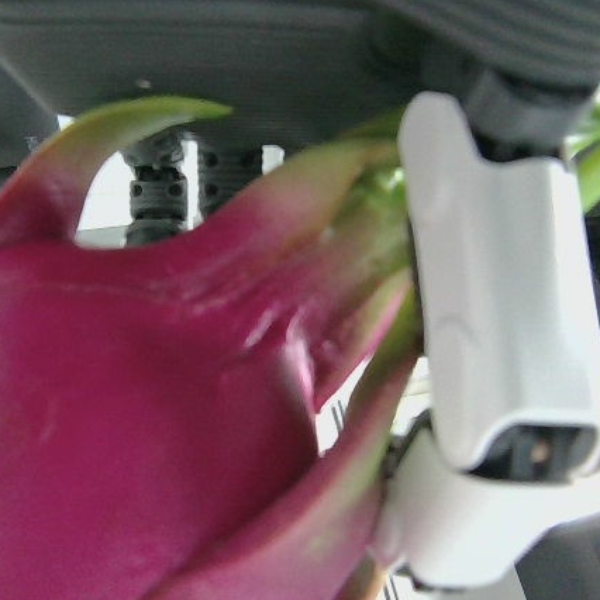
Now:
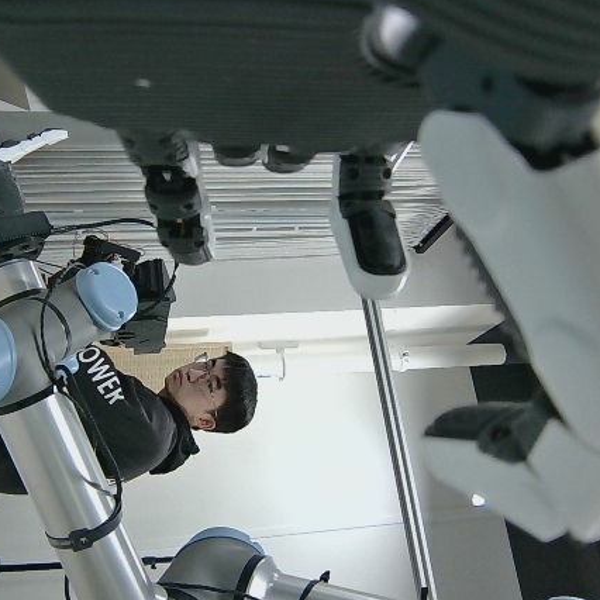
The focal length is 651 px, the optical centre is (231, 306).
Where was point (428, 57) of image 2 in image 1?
on the gripper
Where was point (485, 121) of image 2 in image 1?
on the gripper
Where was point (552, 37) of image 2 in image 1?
on the gripper
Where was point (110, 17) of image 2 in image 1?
on the gripper
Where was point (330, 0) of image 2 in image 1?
on the gripper
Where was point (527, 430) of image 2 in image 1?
on the gripper
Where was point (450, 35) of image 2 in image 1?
on the gripper
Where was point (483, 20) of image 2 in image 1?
on the gripper
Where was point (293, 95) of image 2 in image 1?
on the gripper
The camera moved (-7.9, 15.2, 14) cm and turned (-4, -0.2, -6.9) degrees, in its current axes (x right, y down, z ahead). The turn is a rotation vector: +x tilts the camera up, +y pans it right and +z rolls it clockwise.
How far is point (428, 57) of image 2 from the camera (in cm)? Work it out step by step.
Same point in image 1: it moves with the camera, so can't triangulate
Depth ≈ 8.0 cm
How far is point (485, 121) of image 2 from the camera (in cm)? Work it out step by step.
Same point in image 1: it moves with the camera, so can't triangulate
Depth ≈ 8.2 cm
